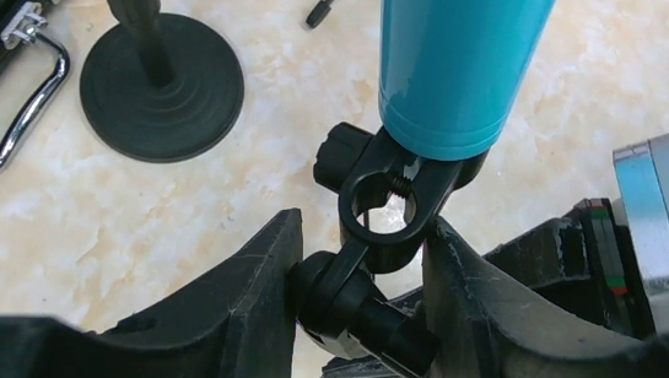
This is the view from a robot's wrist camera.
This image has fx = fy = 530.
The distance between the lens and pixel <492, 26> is 89 millimetres.
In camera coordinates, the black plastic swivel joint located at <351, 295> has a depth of 115 millimetres.
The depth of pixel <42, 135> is 362 millimetres.
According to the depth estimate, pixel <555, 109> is 426 millimetres from the camera.
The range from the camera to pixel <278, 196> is 377 millimetres.
